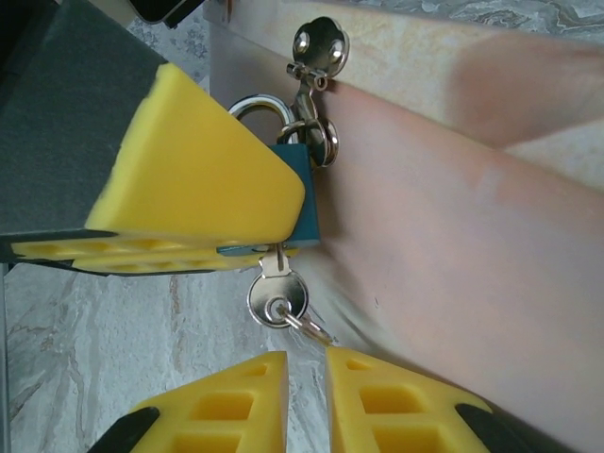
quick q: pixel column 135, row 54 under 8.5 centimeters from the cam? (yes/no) Yes
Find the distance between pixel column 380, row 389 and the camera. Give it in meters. About 0.071 meters.
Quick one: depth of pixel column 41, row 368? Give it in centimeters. It's about 37.6 centimeters away.
